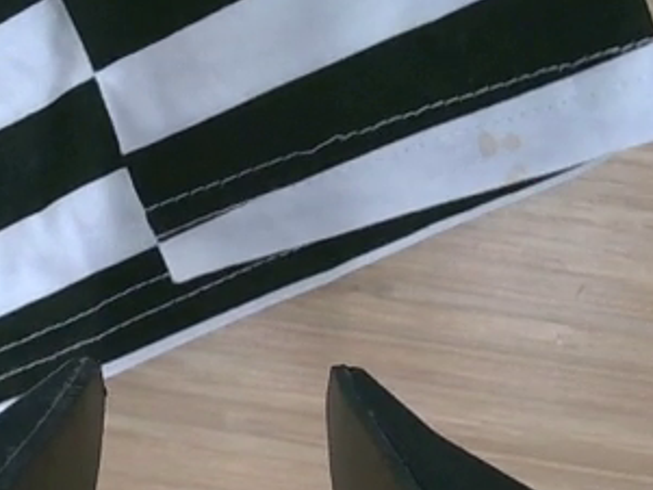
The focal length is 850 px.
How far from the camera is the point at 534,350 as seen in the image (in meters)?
0.194

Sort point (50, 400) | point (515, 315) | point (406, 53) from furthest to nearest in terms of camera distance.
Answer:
point (515, 315), point (406, 53), point (50, 400)

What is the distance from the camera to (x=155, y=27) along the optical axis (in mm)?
169

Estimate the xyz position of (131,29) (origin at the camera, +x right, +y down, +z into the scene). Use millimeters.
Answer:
(-39, -43, 168)

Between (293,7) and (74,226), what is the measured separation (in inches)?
2.59

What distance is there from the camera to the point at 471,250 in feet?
0.613

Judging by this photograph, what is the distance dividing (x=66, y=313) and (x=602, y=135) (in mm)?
120

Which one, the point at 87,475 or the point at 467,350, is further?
the point at 467,350

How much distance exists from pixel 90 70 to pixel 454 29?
0.073 meters

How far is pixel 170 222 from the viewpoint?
181mm

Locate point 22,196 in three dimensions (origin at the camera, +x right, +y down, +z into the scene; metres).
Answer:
(-0.066, -0.011, 0.179)

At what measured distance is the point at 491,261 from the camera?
0.188m

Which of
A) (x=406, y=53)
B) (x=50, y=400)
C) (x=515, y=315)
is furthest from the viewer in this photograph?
(x=515, y=315)

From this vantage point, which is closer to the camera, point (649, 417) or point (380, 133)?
point (380, 133)

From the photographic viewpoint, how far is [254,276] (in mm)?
187

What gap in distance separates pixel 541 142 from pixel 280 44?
5.6 centimetres

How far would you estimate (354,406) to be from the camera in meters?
0.122

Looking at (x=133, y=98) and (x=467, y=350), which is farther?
(x=467, y=350)

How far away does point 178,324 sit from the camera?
0.627ft

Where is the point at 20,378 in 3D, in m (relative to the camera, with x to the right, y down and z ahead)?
(-0.072, 0.031, 0.193)

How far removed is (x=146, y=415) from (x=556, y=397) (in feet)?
0.312

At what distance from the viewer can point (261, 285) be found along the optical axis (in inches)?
7.41
